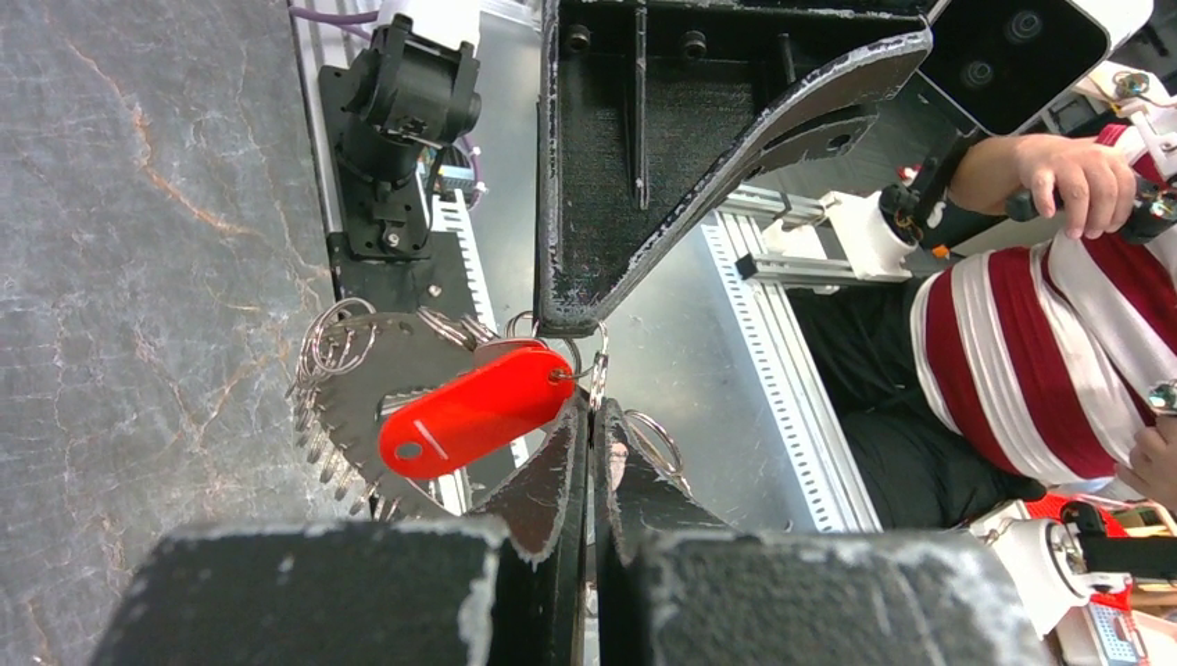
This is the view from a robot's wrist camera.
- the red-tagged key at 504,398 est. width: 21 millimetres.
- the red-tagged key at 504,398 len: 54 millimetres.
